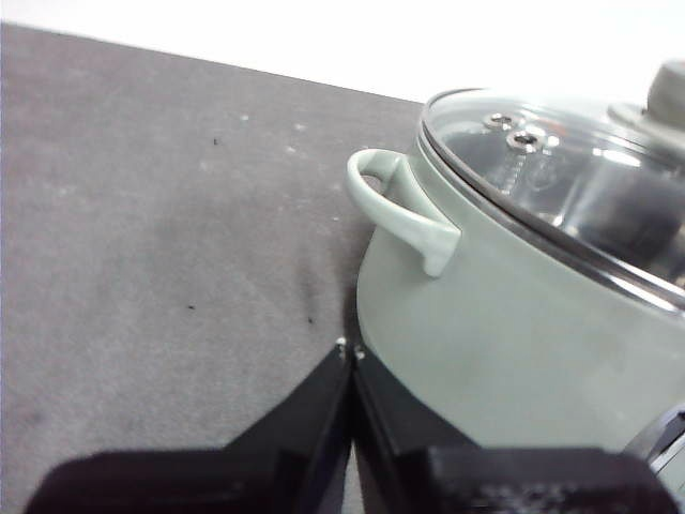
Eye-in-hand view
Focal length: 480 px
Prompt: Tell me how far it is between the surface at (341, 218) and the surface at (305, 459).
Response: A string stretched from the surface at (341, 218) to the surface at (305, 459) would measure 362 mm.

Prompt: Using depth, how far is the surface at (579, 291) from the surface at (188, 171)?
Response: The surface at (579, 291) and the surface at (188, 171) are 351 mm apart.

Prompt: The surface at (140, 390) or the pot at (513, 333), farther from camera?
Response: Seen from the camera, of the surface at (140, 390) and the pot at (513, 333) the further one is the surface at (140, 390).

